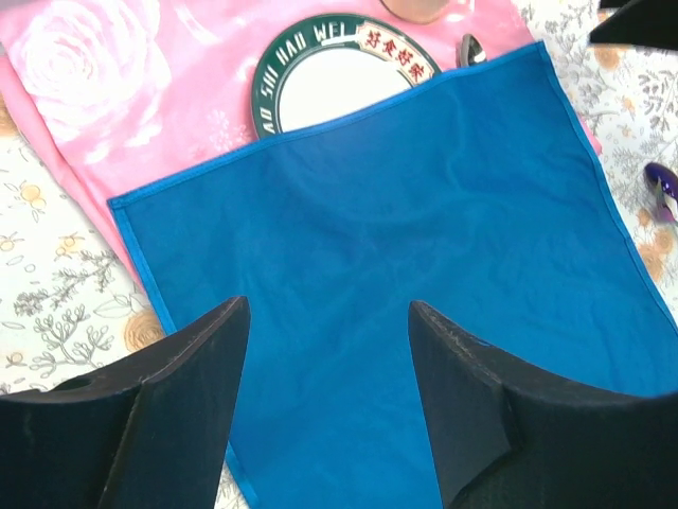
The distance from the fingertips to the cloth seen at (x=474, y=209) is 0.299 m.
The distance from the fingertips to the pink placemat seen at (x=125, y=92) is 0.282 m.
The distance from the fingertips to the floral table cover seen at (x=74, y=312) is 0.242 m.
